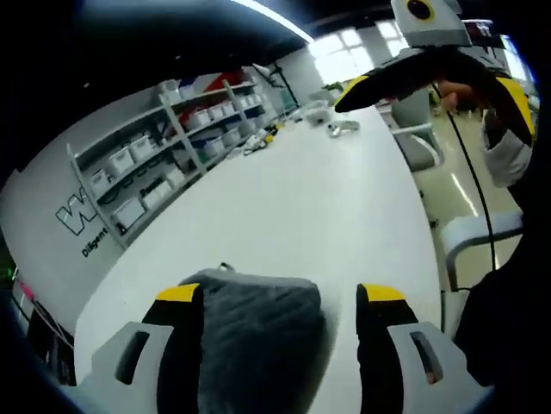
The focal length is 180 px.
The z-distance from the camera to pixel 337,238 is 230 mm.
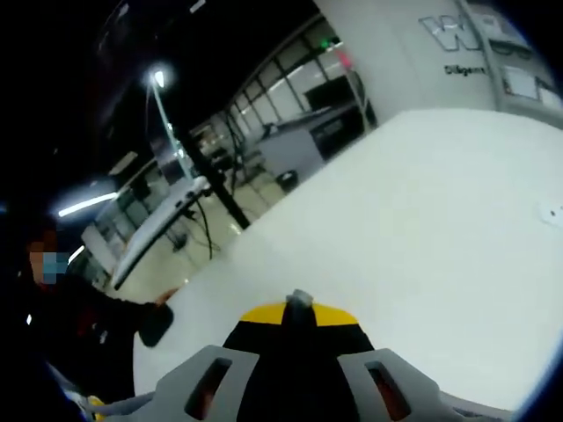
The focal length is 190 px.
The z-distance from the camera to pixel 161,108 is 212 mm.
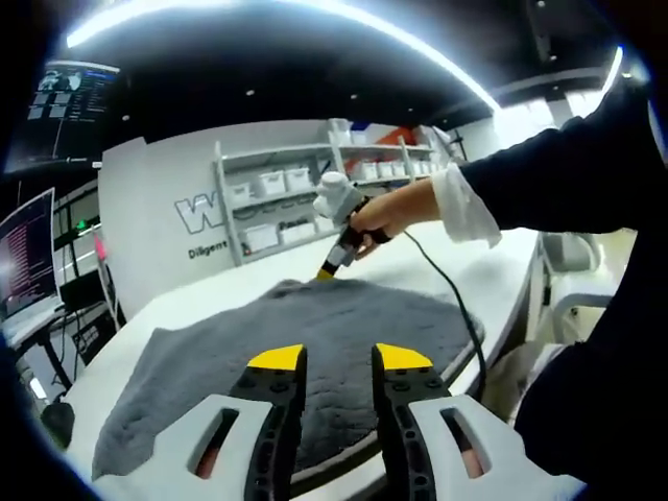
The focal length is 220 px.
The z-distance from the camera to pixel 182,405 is 124 mm.
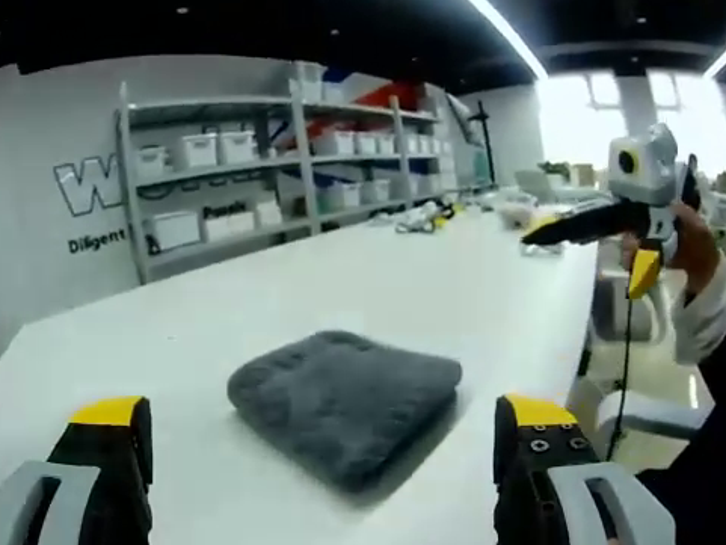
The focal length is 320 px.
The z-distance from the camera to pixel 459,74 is 4441 mm.
